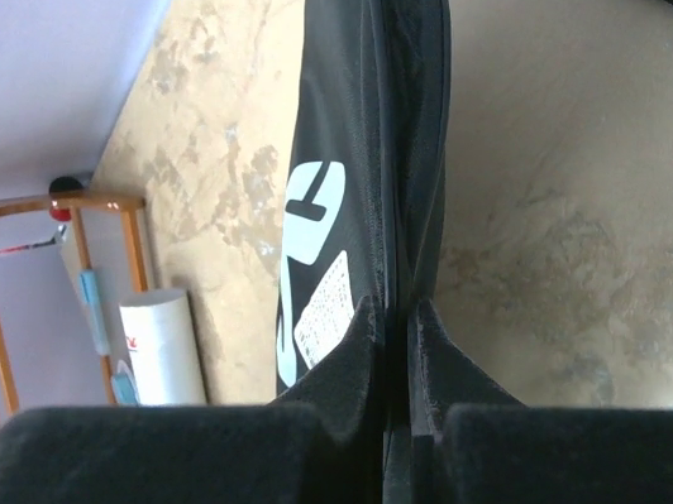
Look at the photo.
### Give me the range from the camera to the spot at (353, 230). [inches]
Around 6.8 inches.

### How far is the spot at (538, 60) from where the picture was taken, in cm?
26.0 centimeters, roughly.

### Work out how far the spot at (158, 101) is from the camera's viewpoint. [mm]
About 562 millimeters.

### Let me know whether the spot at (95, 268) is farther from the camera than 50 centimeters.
Yes.

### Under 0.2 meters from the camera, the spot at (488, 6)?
No.

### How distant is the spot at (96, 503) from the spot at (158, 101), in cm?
Straight line: 57.6 centimeters.

